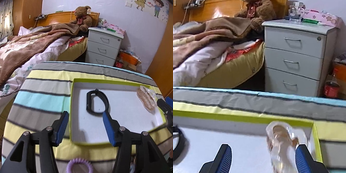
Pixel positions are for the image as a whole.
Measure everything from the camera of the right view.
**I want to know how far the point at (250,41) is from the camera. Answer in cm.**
108.3 cm

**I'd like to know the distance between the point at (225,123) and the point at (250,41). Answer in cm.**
92.0 cm

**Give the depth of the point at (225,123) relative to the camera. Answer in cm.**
24.2 cm

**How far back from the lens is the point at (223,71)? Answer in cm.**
85.8 cm

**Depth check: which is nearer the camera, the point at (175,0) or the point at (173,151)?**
The point at (173,151)

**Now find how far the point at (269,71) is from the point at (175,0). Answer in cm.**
174.2 cm

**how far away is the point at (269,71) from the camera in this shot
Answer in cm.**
108.8 cm

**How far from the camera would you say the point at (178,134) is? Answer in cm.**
21.5 cm

